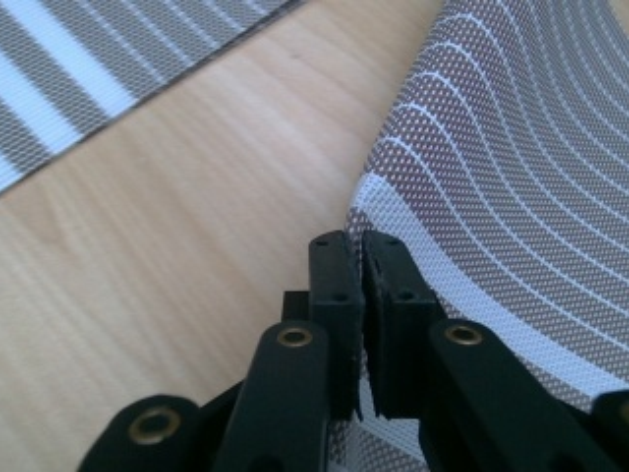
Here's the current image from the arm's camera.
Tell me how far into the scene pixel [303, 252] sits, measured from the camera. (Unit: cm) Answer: 14.9cm
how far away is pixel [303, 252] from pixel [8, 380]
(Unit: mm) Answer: 95mm
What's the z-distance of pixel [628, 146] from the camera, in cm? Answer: 18.6cm
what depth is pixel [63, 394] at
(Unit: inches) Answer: 4.9in
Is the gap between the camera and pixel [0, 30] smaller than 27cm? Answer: yes
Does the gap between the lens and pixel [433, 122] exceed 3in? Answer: yes
